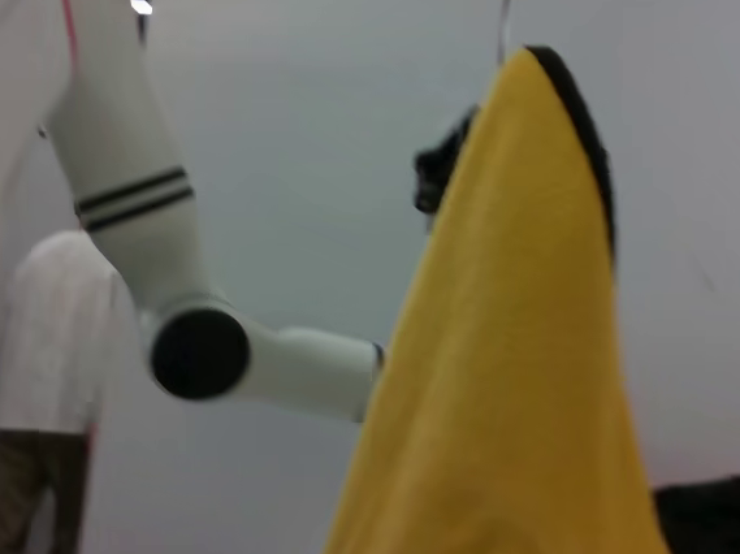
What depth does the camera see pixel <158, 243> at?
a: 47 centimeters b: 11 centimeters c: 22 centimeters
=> a
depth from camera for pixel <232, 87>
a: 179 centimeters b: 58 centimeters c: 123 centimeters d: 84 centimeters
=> d
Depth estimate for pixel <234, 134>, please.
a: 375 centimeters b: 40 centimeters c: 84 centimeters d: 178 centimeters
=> c
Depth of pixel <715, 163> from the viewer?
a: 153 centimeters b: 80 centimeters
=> b
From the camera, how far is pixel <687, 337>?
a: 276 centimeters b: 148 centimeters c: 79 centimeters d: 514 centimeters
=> c
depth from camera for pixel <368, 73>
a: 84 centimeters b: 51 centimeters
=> a
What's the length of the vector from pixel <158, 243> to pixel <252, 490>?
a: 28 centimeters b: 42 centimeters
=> b
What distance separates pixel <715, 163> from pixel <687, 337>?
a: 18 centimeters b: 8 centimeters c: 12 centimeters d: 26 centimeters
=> a
